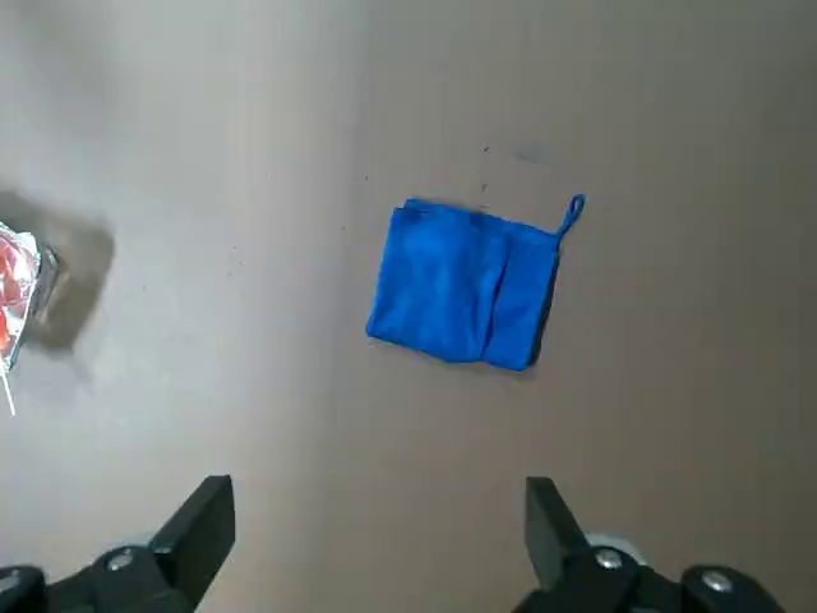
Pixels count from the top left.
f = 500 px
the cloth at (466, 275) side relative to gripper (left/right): Right
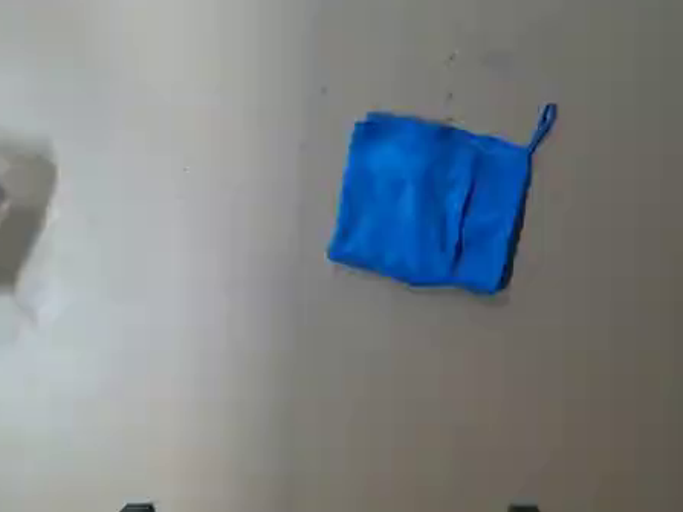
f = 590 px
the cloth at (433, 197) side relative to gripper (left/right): Right
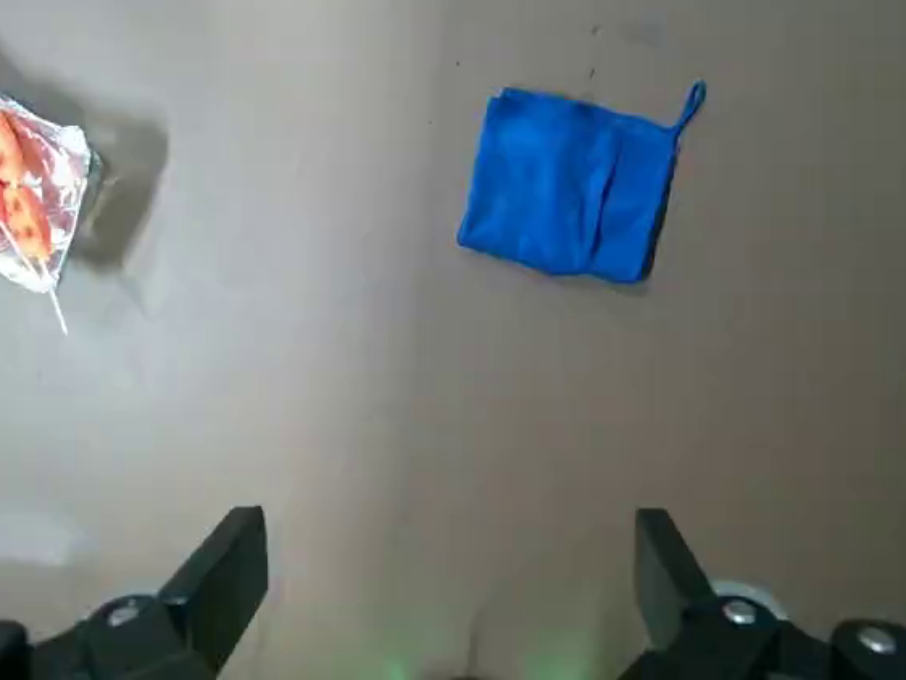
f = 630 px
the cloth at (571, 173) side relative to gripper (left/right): Right
